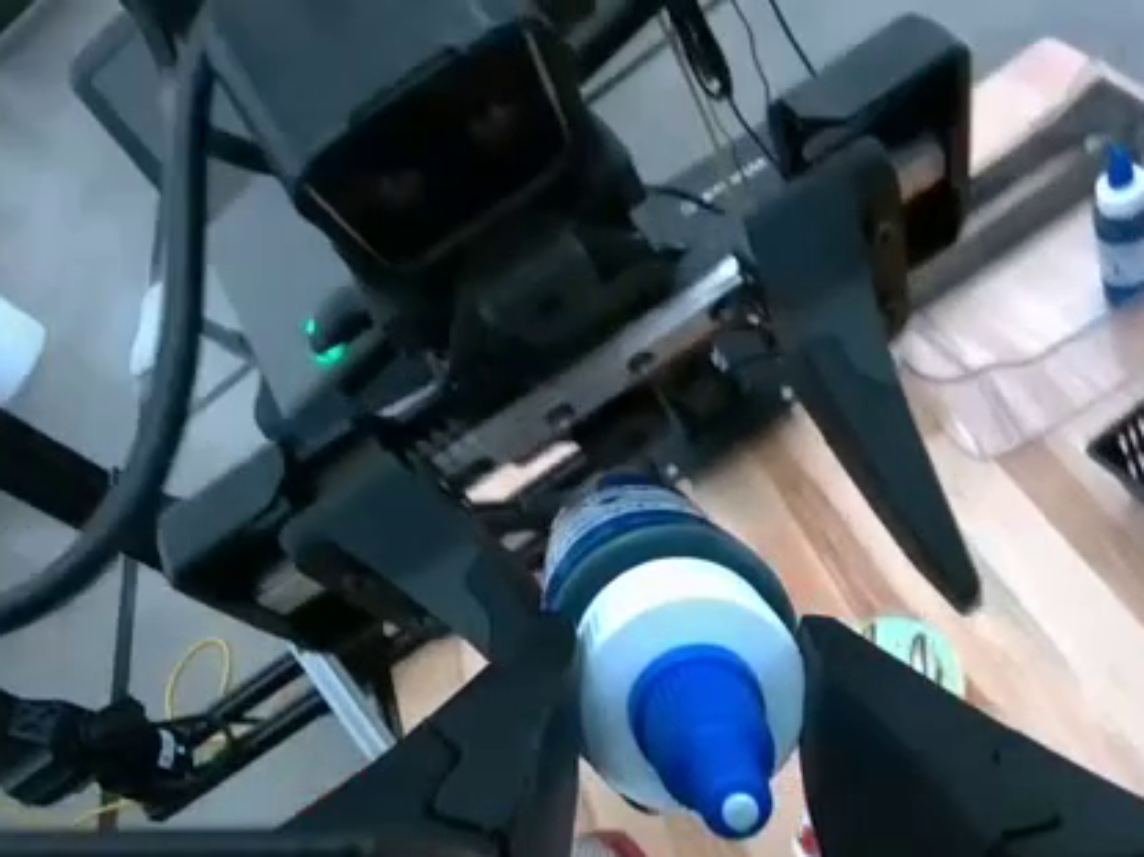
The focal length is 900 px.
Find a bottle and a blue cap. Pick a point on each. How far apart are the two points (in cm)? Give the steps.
Bottle: at (1128, 210), depth: about 53.0 cm
Blue cap: at (698, 720), depth: about 8.9 cm
Offset across the image: about 35.9 cm
Depth offset = 53.0 - 8.9 = 44.1 cm
Distance = sqrt(offset across the image^2 + depth offset^2) = sqrt(35.9^2 + 44.1^2) = 56.9 cm
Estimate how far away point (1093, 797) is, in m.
0.063
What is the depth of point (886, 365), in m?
0.156
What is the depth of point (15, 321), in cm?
368.4
